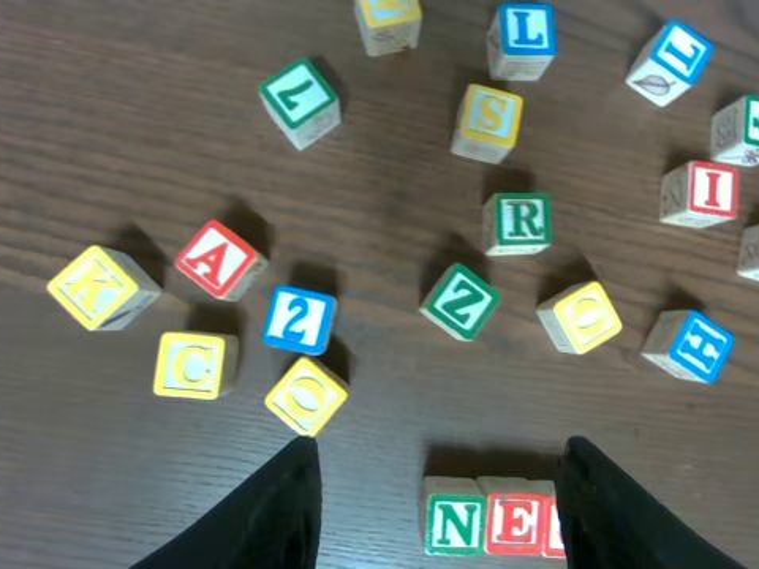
- To drag the yellow-faced cube near <307, 397> away from the block near <103, 286>, should I pull it leftward in the picture?
- No.
- If I tell you to grab whichever is farther right in the image, which do you take, the yellow-faced cube near <307, 397> or the block near <103, 286>?
- The yellow-faced cube.
